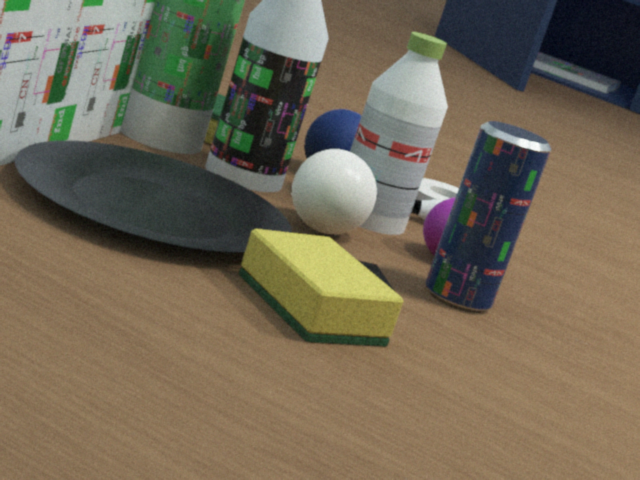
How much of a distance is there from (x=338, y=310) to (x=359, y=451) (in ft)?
0.447

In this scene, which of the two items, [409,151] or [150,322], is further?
[409,151]

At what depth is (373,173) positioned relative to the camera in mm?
1037

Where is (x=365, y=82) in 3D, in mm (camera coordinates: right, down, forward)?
(61, -213, 1708)

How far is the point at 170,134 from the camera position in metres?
1.082

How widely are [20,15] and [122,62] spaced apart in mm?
189

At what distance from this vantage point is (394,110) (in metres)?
1.021

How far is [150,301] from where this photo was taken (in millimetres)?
763

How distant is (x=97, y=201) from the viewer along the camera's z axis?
0.894 m

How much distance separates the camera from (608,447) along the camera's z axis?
0.768m

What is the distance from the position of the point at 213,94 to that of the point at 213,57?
36 millimetres

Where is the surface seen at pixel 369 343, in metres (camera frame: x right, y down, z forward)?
(0.031, 0.066, 0.802)

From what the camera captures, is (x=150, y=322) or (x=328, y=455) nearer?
(x=328, y=455)

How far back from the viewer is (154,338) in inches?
28.12

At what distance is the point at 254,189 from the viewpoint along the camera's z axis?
1.056 m

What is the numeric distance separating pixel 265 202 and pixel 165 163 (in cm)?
8.9

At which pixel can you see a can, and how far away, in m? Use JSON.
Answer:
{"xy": [487, 216], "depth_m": 0.901}

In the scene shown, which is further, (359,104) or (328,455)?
(359,104)

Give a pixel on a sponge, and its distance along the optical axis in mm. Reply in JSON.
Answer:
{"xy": [320, 289], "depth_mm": 771}
